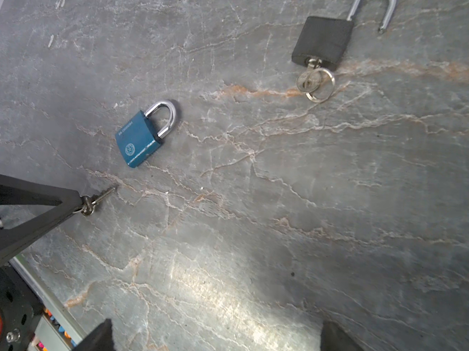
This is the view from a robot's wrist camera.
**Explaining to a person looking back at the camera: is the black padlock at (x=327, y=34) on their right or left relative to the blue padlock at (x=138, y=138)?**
Left

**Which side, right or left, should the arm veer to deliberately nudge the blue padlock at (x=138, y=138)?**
Left

